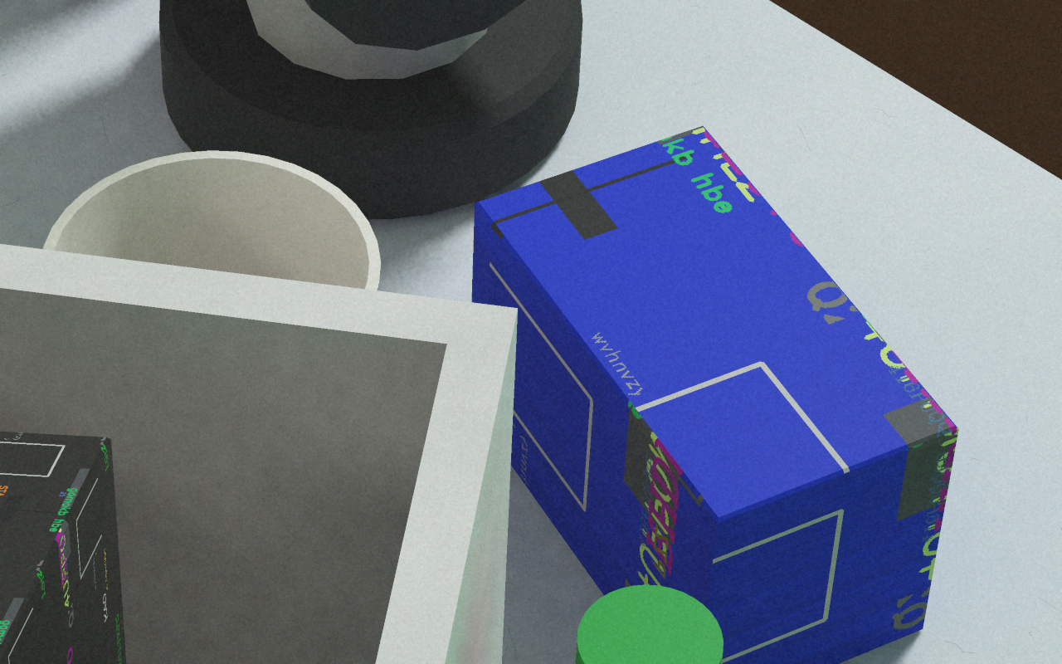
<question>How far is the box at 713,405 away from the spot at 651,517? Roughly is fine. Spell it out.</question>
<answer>Thirty-four millimetres.</answer>
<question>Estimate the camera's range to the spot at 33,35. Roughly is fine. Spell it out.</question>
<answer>One thousand sixty-seven millimetres.</answer>
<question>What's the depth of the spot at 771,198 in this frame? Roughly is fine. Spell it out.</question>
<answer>One thousand twenty-six millimetres.</answer>
